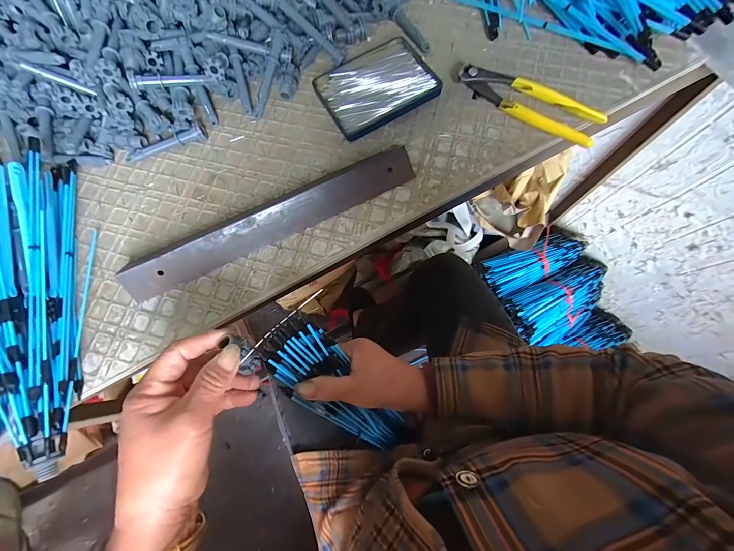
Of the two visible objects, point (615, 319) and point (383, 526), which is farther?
point (615, 319)

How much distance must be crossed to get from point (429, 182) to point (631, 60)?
275mm

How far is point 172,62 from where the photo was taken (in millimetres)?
381

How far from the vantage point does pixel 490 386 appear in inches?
11.98

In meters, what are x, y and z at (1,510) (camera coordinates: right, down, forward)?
(-0.917, 0.590, 0.817)

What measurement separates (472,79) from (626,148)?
0.533 metres

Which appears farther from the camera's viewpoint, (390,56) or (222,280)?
(390,56)

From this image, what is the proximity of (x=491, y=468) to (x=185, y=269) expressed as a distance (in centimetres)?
32.3

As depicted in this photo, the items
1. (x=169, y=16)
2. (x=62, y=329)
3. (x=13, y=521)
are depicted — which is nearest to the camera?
(x=62, y=329)

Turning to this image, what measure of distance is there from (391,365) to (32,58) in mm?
489

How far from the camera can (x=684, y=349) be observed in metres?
0.805

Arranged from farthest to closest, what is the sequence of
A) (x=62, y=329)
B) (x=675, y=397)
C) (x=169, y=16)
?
1. (x=169, y=16)
2. (x=62, y=329)
3. (x=675, y=397)

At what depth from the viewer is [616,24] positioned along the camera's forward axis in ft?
1.214

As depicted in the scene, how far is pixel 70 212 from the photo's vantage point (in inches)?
13.99

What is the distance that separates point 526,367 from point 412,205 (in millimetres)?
195

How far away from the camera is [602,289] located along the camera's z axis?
37.21 inches

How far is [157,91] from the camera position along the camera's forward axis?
1.204 feet

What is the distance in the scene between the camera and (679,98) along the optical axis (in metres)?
0.533

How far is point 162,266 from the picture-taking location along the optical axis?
32.4 cm

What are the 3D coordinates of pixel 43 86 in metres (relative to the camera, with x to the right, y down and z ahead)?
(-0.360, -0.211, 0.362)

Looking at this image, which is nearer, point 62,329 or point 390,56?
point 62,329

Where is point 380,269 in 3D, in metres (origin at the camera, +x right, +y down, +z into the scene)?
(0.043, -0.018, 1.006)

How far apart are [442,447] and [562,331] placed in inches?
29.50
